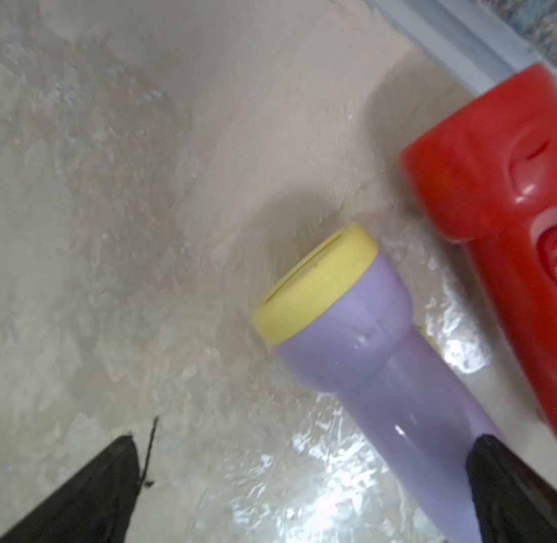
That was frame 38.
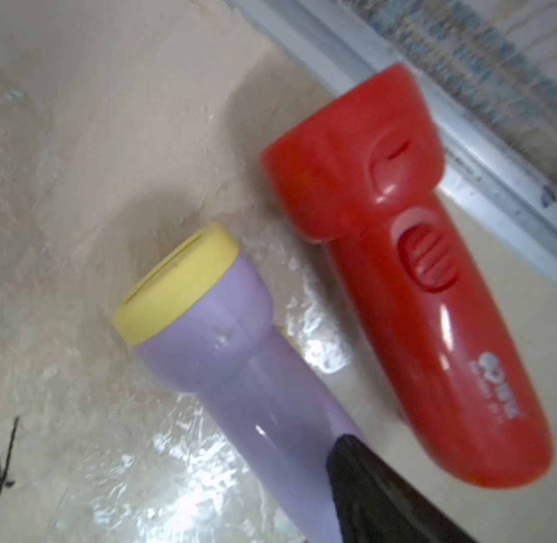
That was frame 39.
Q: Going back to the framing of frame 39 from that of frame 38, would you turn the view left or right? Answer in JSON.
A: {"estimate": "right"}
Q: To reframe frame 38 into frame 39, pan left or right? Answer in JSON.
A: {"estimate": "right"}
